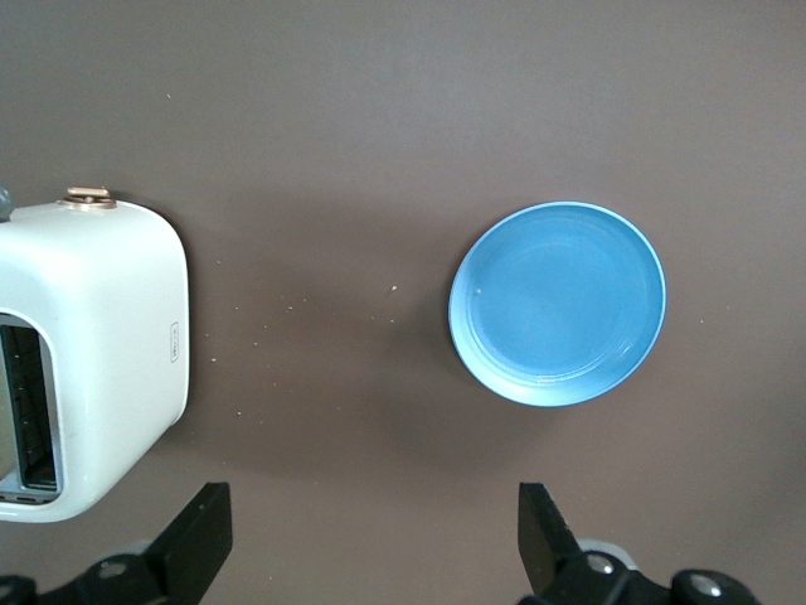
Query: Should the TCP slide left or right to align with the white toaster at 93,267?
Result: left
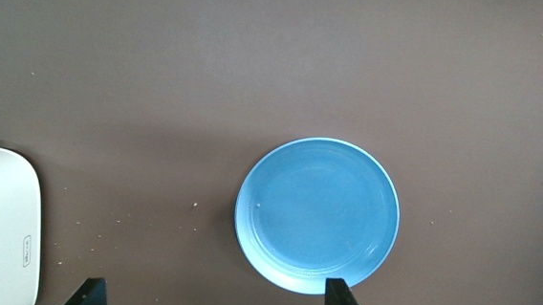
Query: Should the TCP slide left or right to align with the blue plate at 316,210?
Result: right
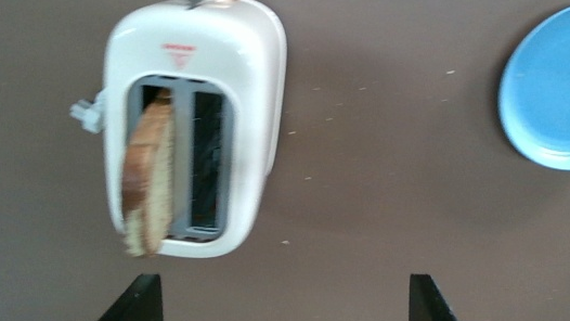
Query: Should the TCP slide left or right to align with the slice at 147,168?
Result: left
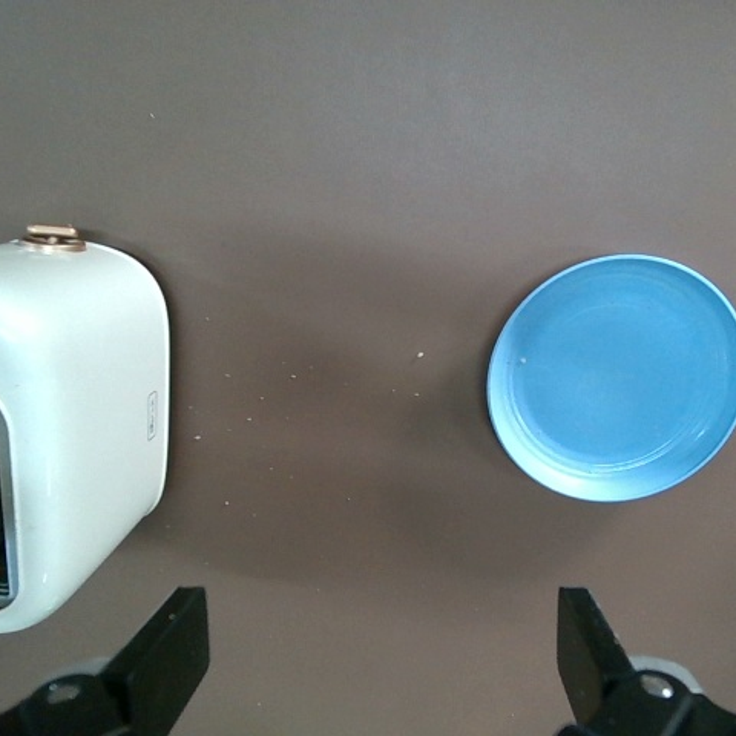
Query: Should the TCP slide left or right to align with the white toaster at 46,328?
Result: left
